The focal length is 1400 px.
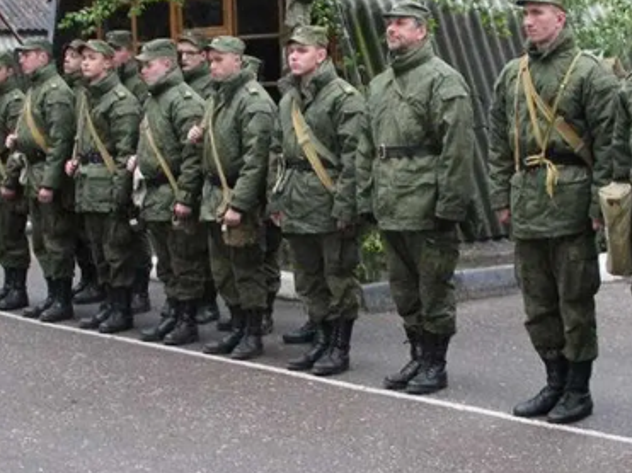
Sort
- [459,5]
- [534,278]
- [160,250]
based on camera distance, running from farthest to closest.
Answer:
[459,5] > [160,250] > [534,278]

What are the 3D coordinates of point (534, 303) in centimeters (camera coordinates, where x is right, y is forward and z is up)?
(118, 754, -36)

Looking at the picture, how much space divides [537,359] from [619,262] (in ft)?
7.79

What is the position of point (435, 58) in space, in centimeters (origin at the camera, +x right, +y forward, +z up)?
(71, 831, 107)

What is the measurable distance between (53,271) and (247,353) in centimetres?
248

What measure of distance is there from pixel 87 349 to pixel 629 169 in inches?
175

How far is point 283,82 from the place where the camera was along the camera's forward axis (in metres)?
9.65

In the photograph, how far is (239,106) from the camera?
377 inches

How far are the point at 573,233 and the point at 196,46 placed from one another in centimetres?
443

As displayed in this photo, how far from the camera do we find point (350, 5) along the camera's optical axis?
44.8 ft

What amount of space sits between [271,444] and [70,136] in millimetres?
4704

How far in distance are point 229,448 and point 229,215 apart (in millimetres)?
2668

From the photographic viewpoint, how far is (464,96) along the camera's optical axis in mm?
8060

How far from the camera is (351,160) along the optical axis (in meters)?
8.95

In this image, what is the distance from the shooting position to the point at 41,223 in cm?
1149

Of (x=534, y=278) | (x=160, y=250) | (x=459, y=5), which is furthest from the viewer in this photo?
(x=459, y=5)

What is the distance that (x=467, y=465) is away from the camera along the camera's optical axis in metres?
6.55

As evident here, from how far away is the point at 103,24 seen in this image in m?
16.1

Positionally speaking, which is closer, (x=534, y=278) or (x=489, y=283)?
(x=534, y=278)

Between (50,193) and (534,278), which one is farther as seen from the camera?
(50,193)

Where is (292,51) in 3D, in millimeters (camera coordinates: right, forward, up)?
(-155, 9150, 1214)

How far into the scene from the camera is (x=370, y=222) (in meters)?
9.12
